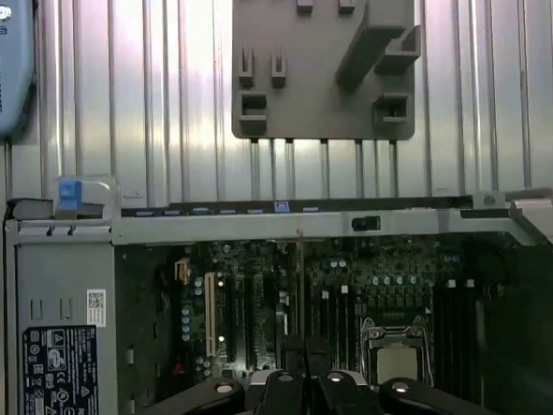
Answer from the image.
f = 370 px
what's the real distance pixel x=363, y=88 to pixel x=173, y=26 22.9 cm
Depth to pixel x=353, y=143, please. 42.6 cm
Please determine how far apart pixel x=532, y=61 and pixel x=247, y=371 are. 48.0 cm
What's the depth to pixel x=532, y=61? 43.2 cm
